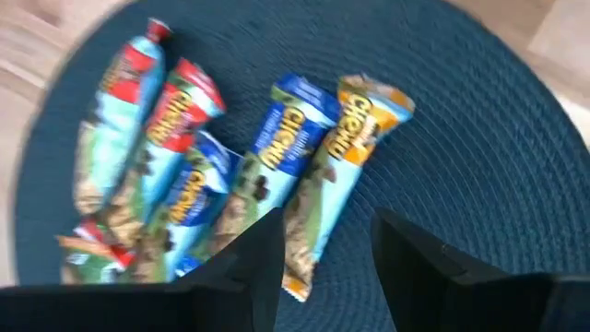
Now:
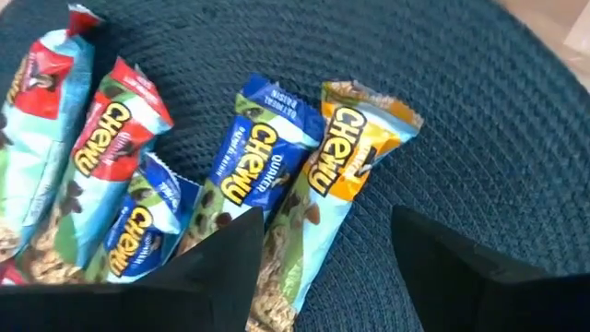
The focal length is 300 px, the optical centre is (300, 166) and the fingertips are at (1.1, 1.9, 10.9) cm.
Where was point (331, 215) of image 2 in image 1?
[345, 176]
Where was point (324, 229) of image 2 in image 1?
[339, 187]
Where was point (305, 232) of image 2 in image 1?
[324, 190]
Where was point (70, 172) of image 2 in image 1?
[143, 144]
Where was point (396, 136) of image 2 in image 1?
[395, 116]
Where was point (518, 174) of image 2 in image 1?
[494, 151]
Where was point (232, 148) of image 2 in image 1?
[269, 126]
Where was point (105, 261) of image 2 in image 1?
[165, 215]
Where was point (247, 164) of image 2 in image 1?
[281, 138]
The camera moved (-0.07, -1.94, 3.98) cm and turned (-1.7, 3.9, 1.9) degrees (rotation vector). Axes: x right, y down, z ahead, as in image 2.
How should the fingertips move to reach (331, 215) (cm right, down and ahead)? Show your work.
In image 1: (345, 176)
Lens distortion: small
Corrected for the turn = (345, 176) rotated by (1.7, -3.9, -1.9) degrees = (324, 166)
Shift in y = 166 - 215 = -49 px
Pixels from centre = 166 - 166 = 0 px
Depth = (focal length · move down - pixels from centre · move ahead) / shift = (300 · (-1.94) - 0 · 3.98) / (-49) = (-582 - 0) / (-49) = -582 / (-49) = 11.9 cm
Right of the camera = (x - centre x) · depth / focal length = (331 - 300) · 11.9 / 300 = 1.2 cm
Down from the camera = (y - centre y) · depth / focal length = (215 - 166) · 11.9 / 300 = 1.9 cm
Offset = (right, down, depth) - fingertips = (1.2, 1.9, 11.9) - (1.1, 1.9, 10.9) = (0.1, 0.0, 1.0) cm
If I closed now, would that point be between the fingertips? maybe
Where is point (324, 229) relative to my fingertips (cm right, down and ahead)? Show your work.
In image 1: (339, 187)
Lens distortion: small
Corrected for the turn = (339, 187) rotated by (1.7, -3.9, -1.9) degrees = (319, 177)
Shift in y = 177 - 229 = -52 px
Pixels from centre = 177 - 166 = 11 px
Depth = (focal length · move down - pixels from centre · move ahead) / shift = (300 · (-1.94) - 11 · 3.98) / (-52) = (-582 - 43.78) / (-52) = -625.78 / (-52) = 12.0 cm
Right of the camera = (x - centre x) · depth / focal length = (324 - 300) · 12.0 / 300 = 1.0 cm
Down from the camera = (y - centre y) · depth / focal length = (229 - 166) · 12.0 / 300 = 2.5 cm
Offset = (right, down, depth) - fingertips = (1.0, 2.5, 12.0) - (1.1, 1.9, 10.9) = (-0.1, 0.6, 1.1) cm
If I closed now, would that point be between the fingertips? maybe
